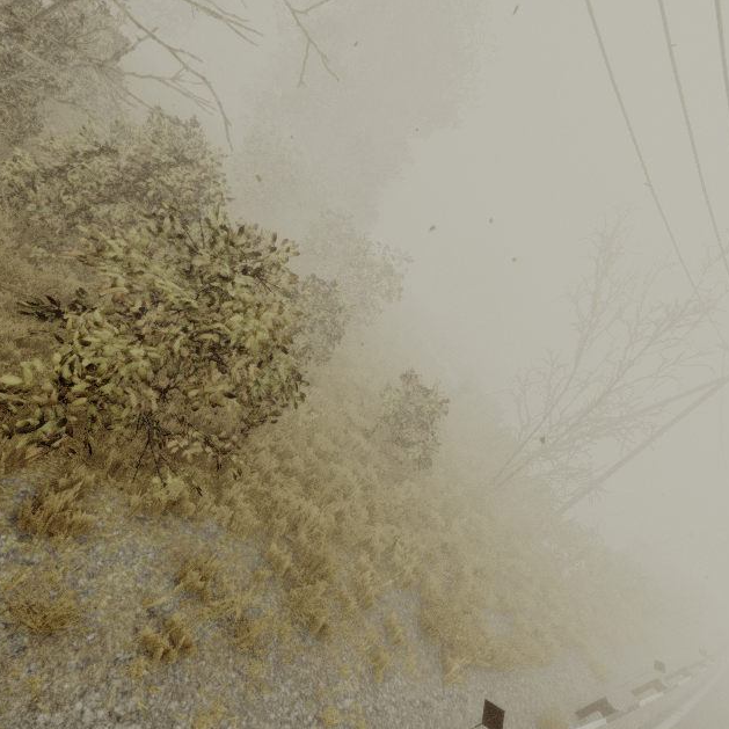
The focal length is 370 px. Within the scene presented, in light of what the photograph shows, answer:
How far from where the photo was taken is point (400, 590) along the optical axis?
265 inches

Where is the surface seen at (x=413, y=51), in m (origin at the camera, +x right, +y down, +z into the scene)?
(2.91, -18.49, 22.09)

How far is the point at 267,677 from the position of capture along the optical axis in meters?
4.07

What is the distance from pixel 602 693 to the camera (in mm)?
9482

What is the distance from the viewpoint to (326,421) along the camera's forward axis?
9.13 m

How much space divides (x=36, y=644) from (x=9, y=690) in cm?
30

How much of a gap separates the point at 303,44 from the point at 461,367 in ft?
81.8

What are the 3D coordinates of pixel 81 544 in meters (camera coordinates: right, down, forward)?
(-2.85, 1.82, 3.74)

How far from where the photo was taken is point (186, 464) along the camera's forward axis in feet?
17.2

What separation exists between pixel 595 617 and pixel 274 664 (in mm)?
14430

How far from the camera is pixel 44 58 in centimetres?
541

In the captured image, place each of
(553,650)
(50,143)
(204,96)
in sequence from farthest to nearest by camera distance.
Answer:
1. (204,96)
2. (553,650)
3. (50,143)

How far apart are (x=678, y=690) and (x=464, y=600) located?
47.5 feet

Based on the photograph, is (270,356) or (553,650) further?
(553,650)

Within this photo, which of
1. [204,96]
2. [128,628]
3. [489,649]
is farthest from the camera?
[204,96]

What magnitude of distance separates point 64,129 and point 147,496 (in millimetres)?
11425

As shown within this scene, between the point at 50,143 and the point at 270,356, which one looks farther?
the point at 50,143

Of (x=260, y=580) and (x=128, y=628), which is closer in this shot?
(x=128, y=628)

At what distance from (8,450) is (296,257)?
634 inches

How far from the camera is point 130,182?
21.5 feet

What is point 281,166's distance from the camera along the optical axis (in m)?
19.2

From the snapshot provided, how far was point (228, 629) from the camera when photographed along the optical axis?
4.14 meters

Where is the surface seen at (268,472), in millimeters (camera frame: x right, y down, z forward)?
(-1750, 1974, 6766)
